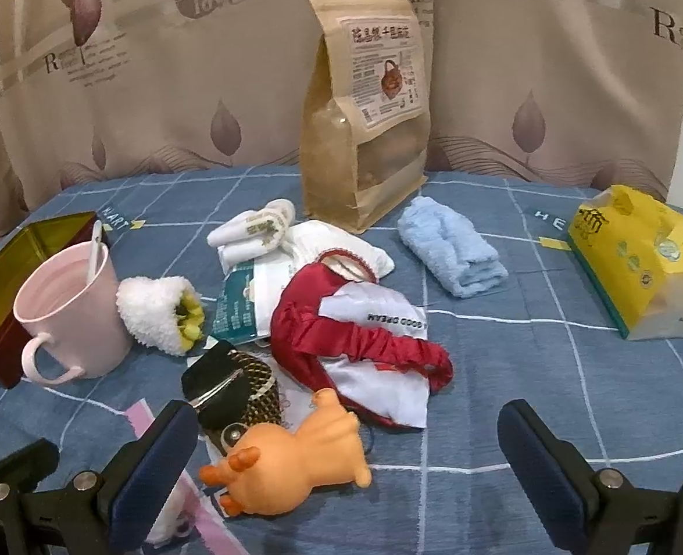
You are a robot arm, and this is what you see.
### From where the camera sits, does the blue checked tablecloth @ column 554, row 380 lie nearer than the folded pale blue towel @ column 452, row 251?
Yep.

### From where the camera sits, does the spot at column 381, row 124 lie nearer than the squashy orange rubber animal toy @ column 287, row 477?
Nope.

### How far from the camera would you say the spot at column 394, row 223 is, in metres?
Roughly 0.381m.

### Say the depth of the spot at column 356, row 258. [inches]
Roughly 10.2in.

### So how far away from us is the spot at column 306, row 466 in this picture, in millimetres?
Roughly 151mm.

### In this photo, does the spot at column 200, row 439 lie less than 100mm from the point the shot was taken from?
Nope.

